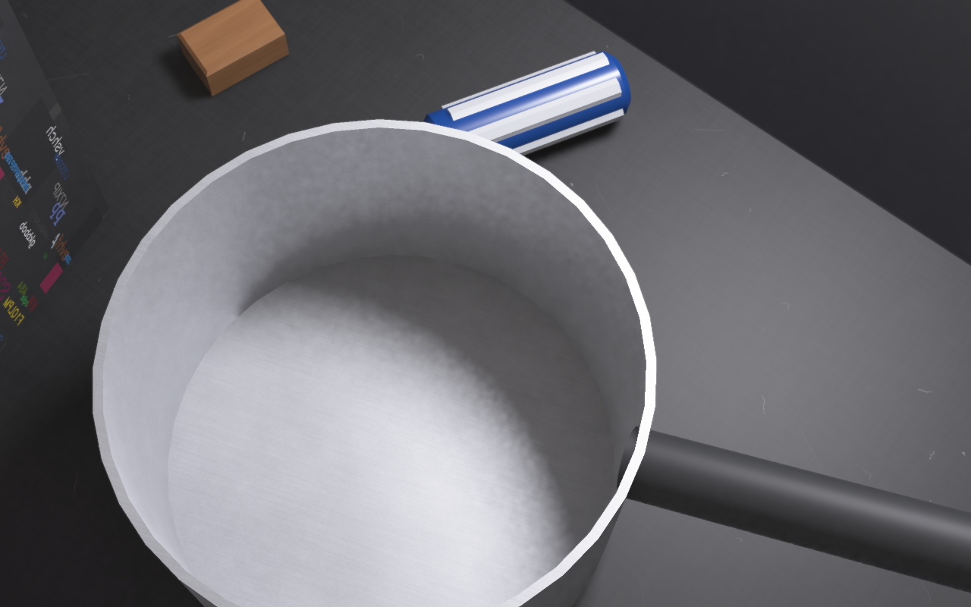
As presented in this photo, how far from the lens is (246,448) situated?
1.795ft

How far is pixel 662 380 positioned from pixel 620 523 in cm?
5.7

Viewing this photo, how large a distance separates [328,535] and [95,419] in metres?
0.110

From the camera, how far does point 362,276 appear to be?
57.4 cm

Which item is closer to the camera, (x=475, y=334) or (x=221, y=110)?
(x=475, y=334)

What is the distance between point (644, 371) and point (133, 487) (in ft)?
0.527

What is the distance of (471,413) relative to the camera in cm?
55.3

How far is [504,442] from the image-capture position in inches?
21.59

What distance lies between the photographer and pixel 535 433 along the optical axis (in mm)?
550

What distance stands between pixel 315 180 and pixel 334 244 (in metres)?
0.048

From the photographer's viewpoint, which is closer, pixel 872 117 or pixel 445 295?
pixel 445 295

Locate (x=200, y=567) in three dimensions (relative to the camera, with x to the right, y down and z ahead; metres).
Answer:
(-0.099, 0.091, 0.530)

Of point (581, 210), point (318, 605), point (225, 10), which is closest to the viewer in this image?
point (581, 210)

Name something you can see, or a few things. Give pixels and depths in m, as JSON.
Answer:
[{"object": "block", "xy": [233, 44], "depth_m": 0.600}]

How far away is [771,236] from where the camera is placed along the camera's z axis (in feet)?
1.921

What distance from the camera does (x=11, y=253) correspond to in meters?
0.537

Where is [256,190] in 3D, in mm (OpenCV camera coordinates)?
(-76, -38, 508)

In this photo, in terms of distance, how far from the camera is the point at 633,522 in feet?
1.775
